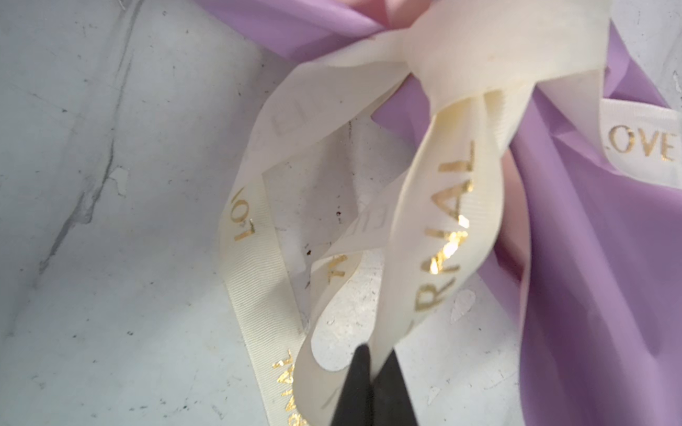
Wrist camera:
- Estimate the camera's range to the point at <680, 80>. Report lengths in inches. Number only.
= 7.0
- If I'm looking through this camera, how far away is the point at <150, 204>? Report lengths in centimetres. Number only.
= 15.4
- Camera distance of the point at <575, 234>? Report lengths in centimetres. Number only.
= 7.9
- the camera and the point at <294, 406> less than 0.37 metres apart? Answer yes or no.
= Yes.
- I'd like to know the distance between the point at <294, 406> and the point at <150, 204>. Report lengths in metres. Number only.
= 0.107
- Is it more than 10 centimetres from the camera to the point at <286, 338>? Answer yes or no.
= Yes.
